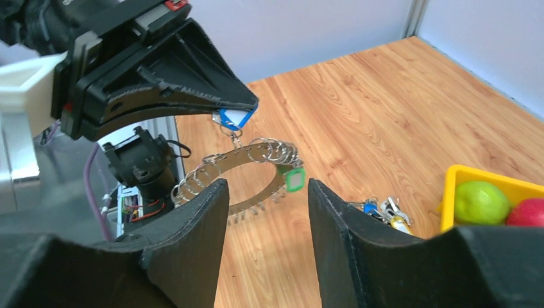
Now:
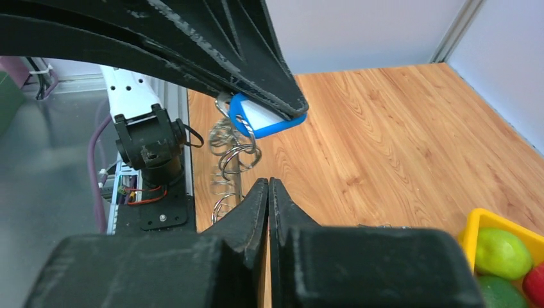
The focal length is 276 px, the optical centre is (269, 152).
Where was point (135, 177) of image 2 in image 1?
[136, 196]
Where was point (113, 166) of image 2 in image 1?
[115, 190]
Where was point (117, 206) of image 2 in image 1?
[122, 225]
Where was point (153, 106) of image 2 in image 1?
[135, 129]
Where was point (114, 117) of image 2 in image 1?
[102, 145]
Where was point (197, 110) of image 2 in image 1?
[184, 126]
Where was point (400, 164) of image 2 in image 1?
[380, 139]
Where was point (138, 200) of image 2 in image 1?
[140, 216]
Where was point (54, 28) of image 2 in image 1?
moved
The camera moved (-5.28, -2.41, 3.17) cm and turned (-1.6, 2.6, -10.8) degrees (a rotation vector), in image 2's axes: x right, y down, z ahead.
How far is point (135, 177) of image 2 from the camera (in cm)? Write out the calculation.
Match in image 1: (136, 196)
Lens distortion: small
Without the rotation = (136, 196) rotated by (1.6, -2.6, 10.8) degrees = (115, 162)
Parallax in x = 115 - 135 = -20 px
Pixels from centre = 115 - 269 = -154 px
Depth = (focal length * move right - pixels from centre * move ahead) / parallax = (276 * (-5.28) - (-154) * 3.17) / (-20) = (-1457.28 - (-488.18)) / (-20) = -969.1 / (-20) = 48.5 cm
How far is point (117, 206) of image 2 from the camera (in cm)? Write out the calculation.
Match in image 1: (122, 225)
Lens distortion: small
Without the rotation = (122, 225) rotated by (1.6, -2.6, 10.8) degrees = (96, 188)
Parallax in x = 96 - 117 = -21 px
Pixels from centre = 96 - 269 = -173 px
Depth = (focal length * move right - pixels from centre * move ahead) / parallax = (276 * (-5.28) - (-173) * 3.17) / (-21) = (-1457.28 - (-548.41)) / (-21) = -908.87 / (-21) = 43.3 cm
